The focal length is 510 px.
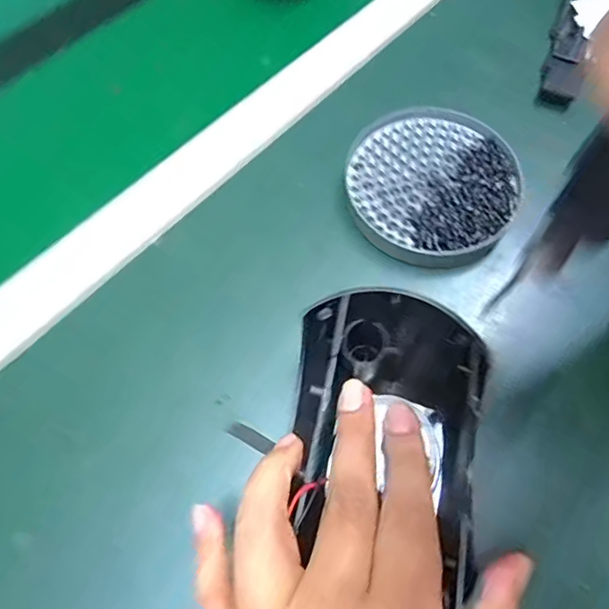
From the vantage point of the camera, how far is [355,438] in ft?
0.752

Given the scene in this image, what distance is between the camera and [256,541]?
0.674ft

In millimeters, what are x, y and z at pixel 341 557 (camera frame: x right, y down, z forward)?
(14, 83, 197)

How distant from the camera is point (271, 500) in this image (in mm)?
214

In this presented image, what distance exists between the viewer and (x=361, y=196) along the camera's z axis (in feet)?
1.084

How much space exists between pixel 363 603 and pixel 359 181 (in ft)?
0.764

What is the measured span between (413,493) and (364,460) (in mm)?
22

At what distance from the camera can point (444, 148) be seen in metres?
0.338

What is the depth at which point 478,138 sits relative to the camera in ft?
1.109

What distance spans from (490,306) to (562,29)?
246 mm

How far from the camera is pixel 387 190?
1.083 feet

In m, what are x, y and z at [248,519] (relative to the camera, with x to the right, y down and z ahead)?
(-0.020, 0.076, 0.211)

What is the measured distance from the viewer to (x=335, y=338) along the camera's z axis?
24.6 centimetres

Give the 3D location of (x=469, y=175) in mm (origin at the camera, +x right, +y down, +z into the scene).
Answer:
(112, -88, 325)

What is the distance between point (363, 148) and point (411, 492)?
22.1 centimetres

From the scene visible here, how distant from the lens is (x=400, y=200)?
1.072 ft
